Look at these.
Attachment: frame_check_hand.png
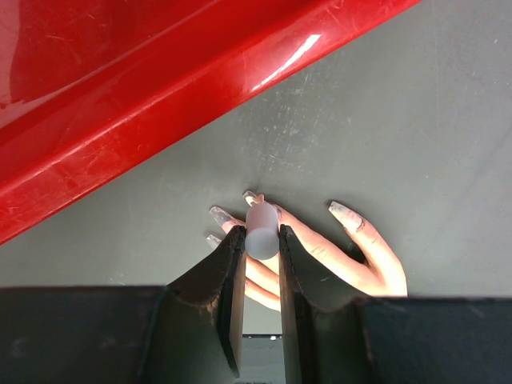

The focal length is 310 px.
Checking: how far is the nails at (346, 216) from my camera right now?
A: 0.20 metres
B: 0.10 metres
A
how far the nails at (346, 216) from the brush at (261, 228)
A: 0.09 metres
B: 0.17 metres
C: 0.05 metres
A
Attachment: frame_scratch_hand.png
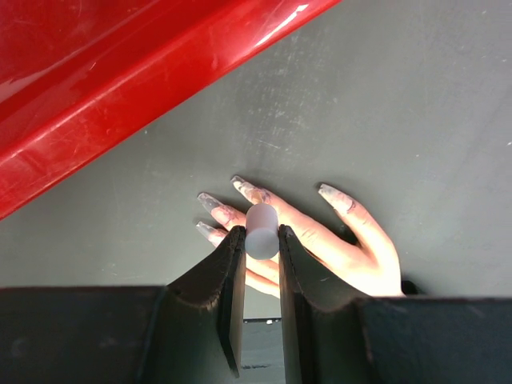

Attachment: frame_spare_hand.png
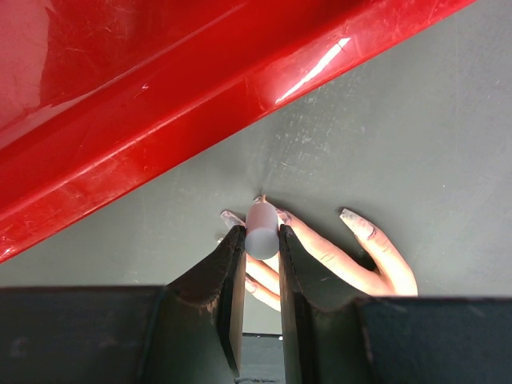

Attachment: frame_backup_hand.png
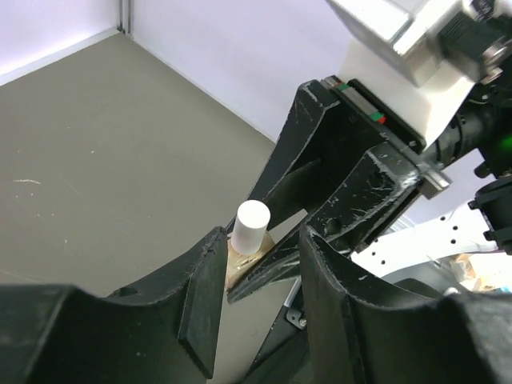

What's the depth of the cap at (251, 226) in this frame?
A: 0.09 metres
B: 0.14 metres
B
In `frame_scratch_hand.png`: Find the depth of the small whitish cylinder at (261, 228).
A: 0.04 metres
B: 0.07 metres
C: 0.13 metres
C
